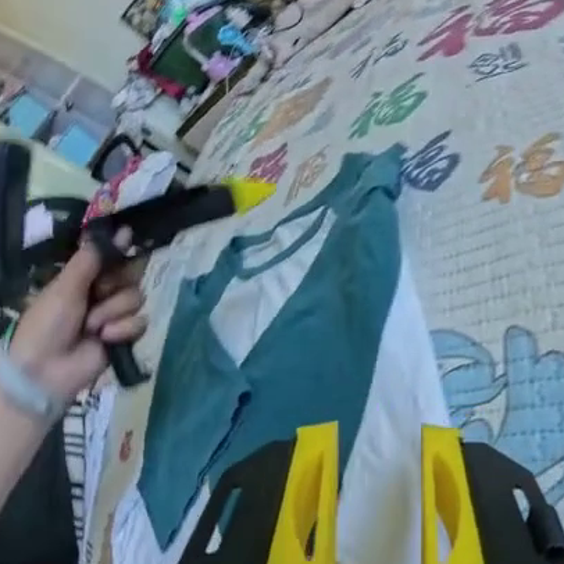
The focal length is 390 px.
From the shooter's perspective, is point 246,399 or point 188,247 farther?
point 188,247

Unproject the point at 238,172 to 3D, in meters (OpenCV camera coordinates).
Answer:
(-0.088, -0.216, 0.797)

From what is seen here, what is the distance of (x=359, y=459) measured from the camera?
0.22 metres

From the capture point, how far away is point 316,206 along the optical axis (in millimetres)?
455

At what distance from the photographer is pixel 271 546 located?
0.220 ft

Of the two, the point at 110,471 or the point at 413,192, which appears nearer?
the point at 413,192

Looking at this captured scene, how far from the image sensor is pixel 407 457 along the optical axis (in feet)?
0.65

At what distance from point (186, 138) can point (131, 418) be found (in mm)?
1818

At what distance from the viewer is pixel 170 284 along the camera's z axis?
0.77m

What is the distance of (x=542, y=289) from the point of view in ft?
0.65

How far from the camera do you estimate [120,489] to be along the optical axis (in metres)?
0.53

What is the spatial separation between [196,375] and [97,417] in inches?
16.23

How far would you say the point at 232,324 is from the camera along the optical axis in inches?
18.24

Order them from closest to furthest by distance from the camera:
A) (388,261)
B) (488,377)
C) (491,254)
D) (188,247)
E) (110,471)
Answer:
(488,377)
(491,254)
(388,261)
(110,471)
(188,247)

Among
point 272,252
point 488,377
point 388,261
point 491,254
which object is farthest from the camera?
point 272,252

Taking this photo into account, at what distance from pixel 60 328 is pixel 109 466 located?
1.471ft

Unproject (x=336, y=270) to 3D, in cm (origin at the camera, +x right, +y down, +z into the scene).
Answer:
(4.7, -1.1, 34.8)

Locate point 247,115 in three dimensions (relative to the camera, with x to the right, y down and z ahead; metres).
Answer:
(-0.107, -0.469, 1.113)

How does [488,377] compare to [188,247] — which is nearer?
[488,377]

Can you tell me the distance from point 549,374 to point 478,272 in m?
0.09

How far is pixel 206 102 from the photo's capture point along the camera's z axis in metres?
1.96

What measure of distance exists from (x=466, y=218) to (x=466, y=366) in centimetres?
12.1

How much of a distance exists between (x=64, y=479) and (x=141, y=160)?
150.5 cm
